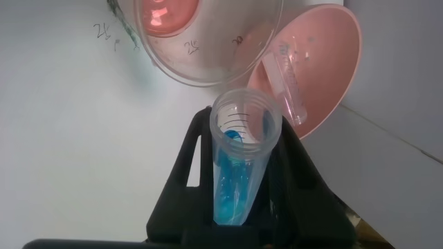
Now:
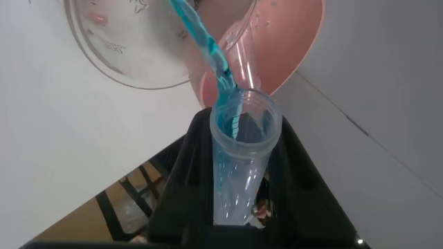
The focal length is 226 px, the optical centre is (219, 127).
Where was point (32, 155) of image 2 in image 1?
[99, 181]
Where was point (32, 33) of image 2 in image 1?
[113, 72]
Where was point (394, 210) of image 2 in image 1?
out of view
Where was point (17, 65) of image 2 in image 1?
[100, 97]
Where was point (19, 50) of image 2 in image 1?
[103, 85]
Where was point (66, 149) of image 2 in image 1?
[126, 179]
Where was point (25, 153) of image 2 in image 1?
[94, 178]
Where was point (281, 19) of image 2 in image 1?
[319, 52]
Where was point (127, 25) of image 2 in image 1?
[181, 65]
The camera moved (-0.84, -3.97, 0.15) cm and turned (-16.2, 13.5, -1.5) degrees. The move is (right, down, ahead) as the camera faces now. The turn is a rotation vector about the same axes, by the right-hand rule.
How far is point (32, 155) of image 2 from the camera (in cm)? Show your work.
In image 1: (99, 181)
Lens distortion: small
With the camera's turn undone = (99, 181) rotated by (16.2, -13.5, 1.5) degrees = (23, 115)
Disparity in y = 115 − 155 = -40 px
Pixels from centre = 115 − 127 = -12 px
Depth = (focal length × move down − pixels from centre × move ahead) / disparity = (226 × (-3.97) − (-12) × 0.15) / (-40) = (-897.22 − (-1.8)) / (-40) = -895.42 / (-40) = 22.4 cm
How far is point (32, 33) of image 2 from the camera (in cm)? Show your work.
In image 1: (113, 72)
Lens distortion: small
With the camera's turn undone = (113, 72) rotated by (16.2, -13.5, 1.5) degrees = (19, -25)
Disparity in y = -25 − 33 = -58 px
Pixels from centre = -25 − 127 = -152 px
Depth = (focal length × move down − pixels from centre × move ahead) / disparity = (226 × (-3.97) − (-152) × 0.15) / (-58) = (-897.22 − (-22.8)) / (-58) = -874.42 / (-58) = 15.1 cm
